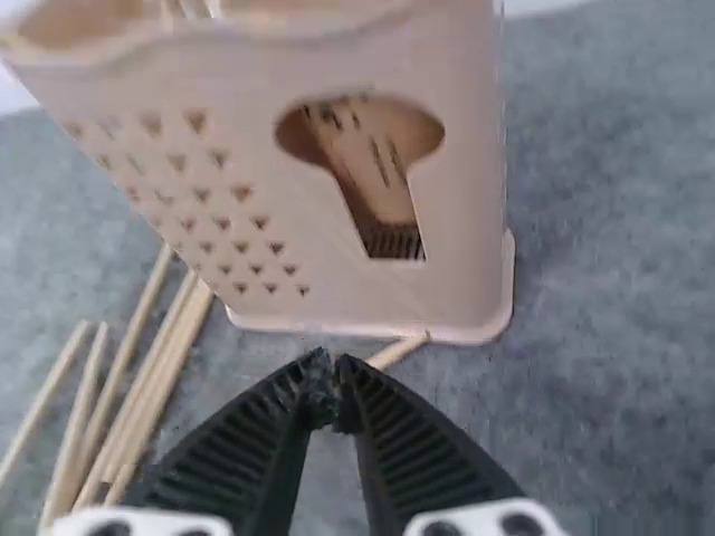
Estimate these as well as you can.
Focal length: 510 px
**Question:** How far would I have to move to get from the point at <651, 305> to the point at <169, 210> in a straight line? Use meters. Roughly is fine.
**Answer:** 0.19

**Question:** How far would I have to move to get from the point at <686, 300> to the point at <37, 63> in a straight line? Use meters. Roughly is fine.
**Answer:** 0.23

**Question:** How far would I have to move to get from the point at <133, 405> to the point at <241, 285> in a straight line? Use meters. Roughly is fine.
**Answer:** 0.08

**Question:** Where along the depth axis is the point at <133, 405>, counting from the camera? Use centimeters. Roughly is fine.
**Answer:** 24

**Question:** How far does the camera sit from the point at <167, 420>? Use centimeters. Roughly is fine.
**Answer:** 24

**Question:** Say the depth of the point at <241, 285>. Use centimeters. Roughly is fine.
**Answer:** 23

